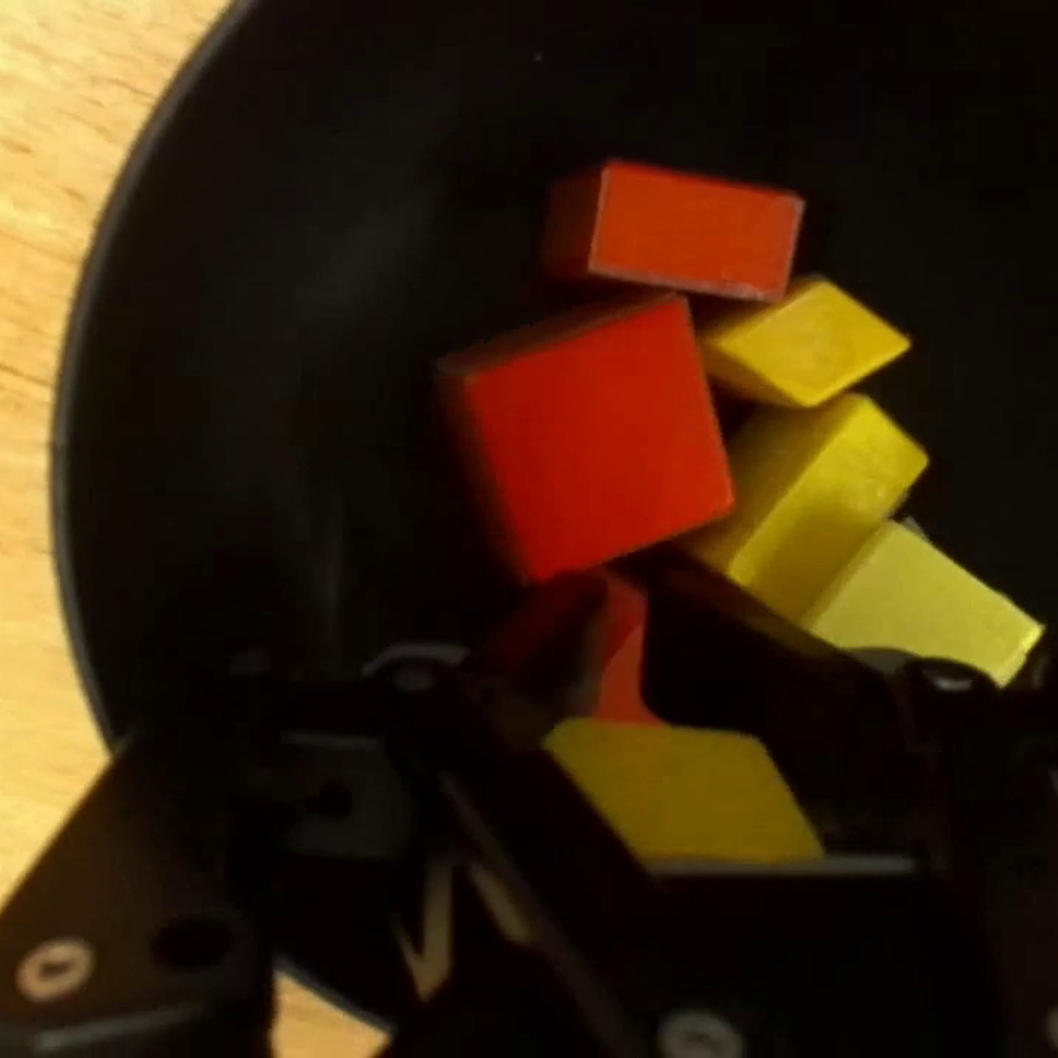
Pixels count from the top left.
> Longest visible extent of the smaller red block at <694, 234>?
It's about 3.8 centimeters long.
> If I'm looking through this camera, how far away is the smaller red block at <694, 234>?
The smaller red block at <694, 234> sits about 15.9 centimeters away.
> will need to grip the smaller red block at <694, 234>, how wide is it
1.7 centimeters, roughly.
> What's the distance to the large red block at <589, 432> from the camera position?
I'd say 16.0 centimeters.
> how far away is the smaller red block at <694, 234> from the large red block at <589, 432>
approx 3.3 centimeters
